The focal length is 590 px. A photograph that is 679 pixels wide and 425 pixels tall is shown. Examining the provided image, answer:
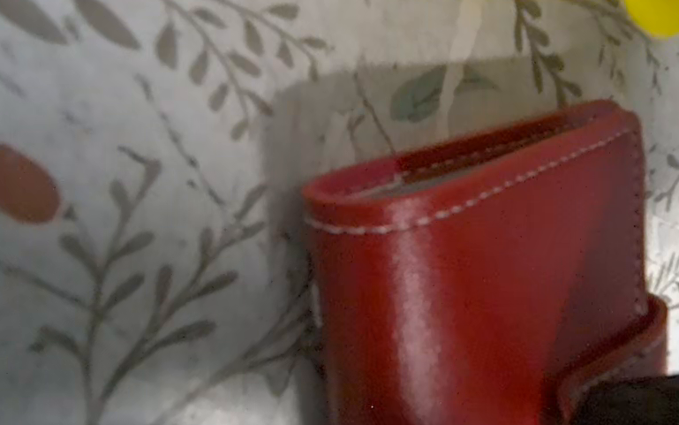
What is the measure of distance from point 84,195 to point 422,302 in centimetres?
4.2

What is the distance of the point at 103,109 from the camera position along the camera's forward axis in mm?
74

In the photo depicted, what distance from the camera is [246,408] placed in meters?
0.088

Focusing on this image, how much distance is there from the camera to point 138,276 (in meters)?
0.078

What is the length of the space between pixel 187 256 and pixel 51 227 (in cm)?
1.6

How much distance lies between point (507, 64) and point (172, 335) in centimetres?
7.1

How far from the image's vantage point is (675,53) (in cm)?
13.6

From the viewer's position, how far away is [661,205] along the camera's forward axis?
0.460 feet

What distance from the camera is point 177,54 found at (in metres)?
0.077

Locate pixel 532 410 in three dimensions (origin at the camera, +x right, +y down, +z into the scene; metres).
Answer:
(0.030, 0.028, 0.089)

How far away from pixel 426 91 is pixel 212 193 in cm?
3.9

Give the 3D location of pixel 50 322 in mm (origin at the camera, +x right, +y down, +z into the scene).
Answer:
(-33, 12, 74)

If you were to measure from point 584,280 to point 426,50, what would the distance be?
0.142 feet

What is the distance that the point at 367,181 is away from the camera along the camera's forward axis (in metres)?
0.086

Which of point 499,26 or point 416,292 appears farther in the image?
point 499,26

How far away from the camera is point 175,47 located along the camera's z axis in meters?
0.077

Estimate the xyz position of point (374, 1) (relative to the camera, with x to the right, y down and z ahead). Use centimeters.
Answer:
(0.6, -3.0, 9.0)

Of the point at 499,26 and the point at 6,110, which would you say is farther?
the point at 499,26

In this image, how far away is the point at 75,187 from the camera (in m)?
0.073

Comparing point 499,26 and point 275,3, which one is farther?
point 499,26

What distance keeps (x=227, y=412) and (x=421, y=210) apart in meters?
0.039
